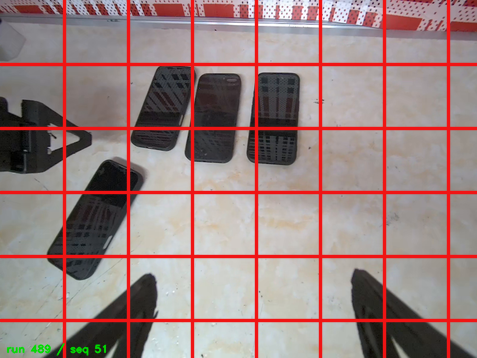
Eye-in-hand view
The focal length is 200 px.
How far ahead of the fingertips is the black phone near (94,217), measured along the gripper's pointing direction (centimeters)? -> 17.3
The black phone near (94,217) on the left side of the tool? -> Yes
